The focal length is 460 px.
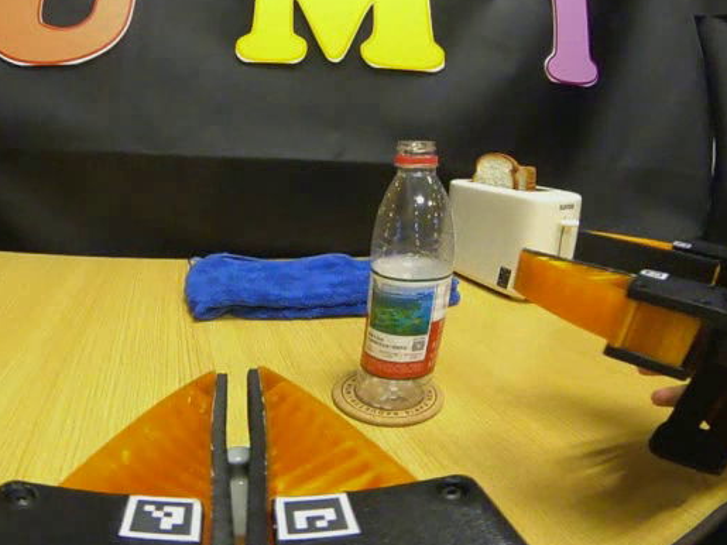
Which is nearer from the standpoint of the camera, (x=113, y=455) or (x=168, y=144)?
(x=113, y=455)

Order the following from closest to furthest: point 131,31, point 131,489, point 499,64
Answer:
1. point 131,489
2. point 131,31
3. point 499,64

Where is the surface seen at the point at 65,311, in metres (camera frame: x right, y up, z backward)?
(-0.316, -0.062, -0.414)

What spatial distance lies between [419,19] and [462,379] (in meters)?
0.622

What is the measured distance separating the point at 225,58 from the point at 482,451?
2.134 ft

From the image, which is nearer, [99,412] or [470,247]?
[99,412]

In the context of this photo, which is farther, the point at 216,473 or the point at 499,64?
the point at 499,64

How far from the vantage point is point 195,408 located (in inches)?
4.81

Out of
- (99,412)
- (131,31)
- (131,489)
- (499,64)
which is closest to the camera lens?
(131,489)

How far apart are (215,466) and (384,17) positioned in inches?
29.17

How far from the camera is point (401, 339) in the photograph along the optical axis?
307 millimetres

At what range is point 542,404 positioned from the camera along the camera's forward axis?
0.354m

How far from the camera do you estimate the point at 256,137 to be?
0.628 meters

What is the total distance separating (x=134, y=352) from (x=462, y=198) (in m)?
0.494

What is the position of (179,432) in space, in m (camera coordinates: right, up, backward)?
(-0.045, -0.051, -0.107)

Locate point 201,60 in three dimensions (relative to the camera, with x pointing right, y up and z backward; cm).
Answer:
(-23.2, 35.9, -57.0)

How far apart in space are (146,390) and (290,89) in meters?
0.528

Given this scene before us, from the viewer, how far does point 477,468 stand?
0.276 meters

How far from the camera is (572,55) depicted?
0.710m

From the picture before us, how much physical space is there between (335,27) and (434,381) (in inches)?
23.16

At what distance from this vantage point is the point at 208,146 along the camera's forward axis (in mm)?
610

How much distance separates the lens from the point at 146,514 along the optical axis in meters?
0.066

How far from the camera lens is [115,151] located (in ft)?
1.866
